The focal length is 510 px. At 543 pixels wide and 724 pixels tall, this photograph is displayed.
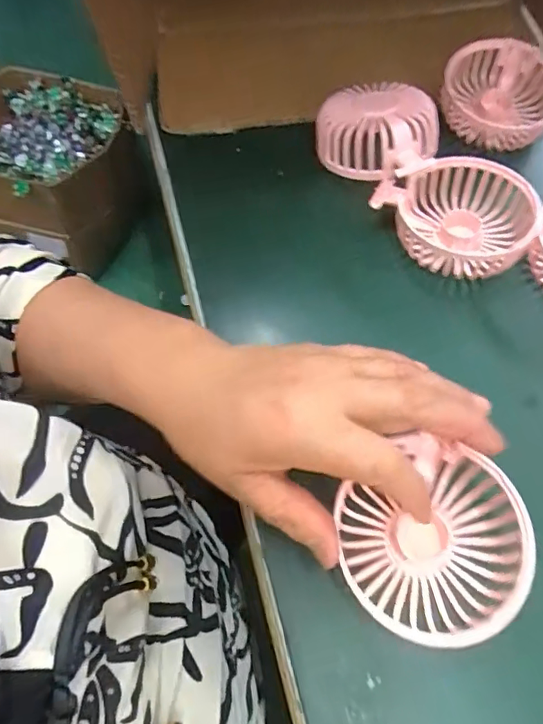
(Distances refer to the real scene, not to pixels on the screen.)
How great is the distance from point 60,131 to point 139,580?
57.41 inches

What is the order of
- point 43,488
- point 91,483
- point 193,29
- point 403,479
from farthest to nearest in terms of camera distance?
point 193,29, point 91,483, point 43,488, point 403,479

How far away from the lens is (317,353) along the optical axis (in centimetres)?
24.0

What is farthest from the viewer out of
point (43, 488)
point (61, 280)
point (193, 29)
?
point (193, 29)

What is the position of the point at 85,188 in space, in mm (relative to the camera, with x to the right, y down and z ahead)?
(-430, -406, 1207)

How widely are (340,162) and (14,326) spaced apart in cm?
25.1

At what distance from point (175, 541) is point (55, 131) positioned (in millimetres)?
1403

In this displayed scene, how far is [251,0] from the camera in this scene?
56.3cm

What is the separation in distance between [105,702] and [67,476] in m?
0.105

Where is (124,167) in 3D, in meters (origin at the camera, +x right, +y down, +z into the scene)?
(-0.331, -0.443, 1.170)

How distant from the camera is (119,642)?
26.6 centimetres

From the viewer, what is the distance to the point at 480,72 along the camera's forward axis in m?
0.400

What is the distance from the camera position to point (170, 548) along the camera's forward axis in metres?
0.353

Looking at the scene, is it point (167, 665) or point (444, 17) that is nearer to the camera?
point (167, 665)

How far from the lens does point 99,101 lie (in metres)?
1.431

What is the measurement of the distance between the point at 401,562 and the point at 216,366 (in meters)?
0.135

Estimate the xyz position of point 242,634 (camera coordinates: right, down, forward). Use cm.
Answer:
(-2.2, 21.3, 41.1)

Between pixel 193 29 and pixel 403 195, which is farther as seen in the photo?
pixel 193 29

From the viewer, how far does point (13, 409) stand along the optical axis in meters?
0.255

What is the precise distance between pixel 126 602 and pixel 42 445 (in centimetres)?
9.2

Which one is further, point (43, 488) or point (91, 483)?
point (91, 483)

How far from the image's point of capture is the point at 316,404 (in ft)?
0.714

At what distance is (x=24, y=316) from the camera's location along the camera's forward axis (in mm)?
316
